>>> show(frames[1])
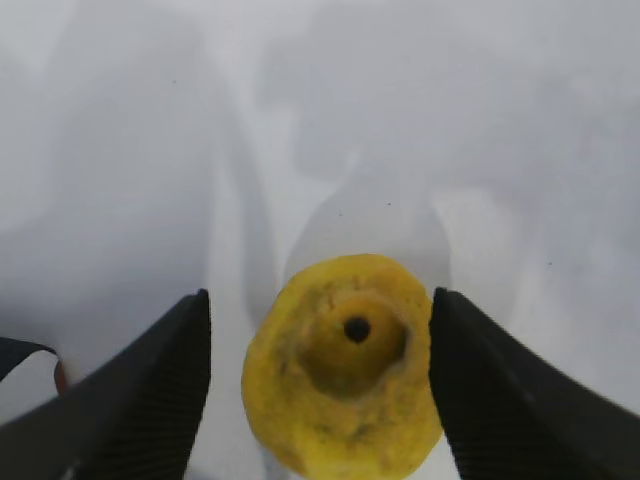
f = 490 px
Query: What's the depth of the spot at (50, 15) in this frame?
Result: 267 mm.
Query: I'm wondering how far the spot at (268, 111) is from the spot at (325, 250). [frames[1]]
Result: 70 mm.
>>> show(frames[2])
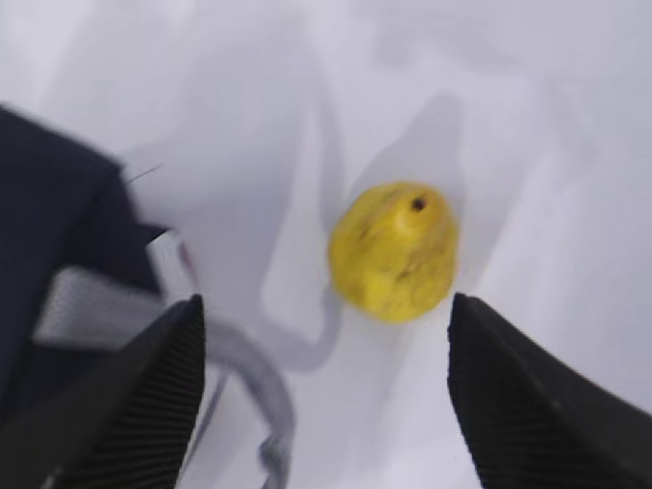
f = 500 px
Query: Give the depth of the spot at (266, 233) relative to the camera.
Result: 337 mm.
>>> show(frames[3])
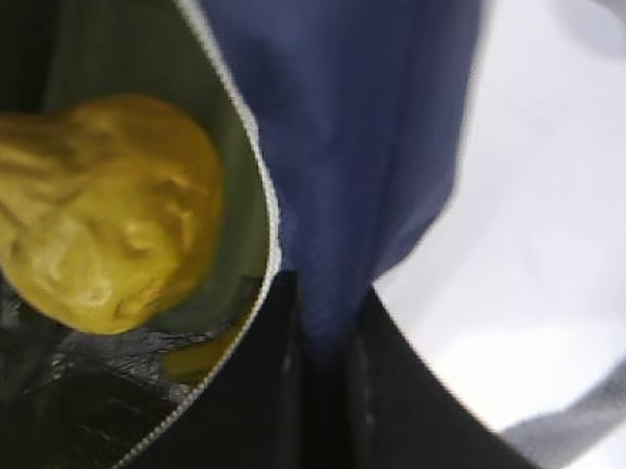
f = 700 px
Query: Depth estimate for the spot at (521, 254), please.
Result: 298 mm.
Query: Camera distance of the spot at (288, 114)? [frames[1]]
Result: 224 mm.
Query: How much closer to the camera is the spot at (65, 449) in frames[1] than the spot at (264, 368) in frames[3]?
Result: 26 mm.
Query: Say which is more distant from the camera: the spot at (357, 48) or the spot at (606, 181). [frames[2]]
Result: The spot at (357, 48).
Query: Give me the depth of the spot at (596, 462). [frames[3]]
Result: 301 mm.
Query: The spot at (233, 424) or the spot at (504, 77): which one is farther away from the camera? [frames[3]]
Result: The spot at (504, 77).
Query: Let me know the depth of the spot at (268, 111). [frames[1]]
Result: 226 mm.
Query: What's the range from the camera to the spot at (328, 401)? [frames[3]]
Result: 93 mm.
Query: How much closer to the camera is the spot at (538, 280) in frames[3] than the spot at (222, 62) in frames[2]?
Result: 61 mm.
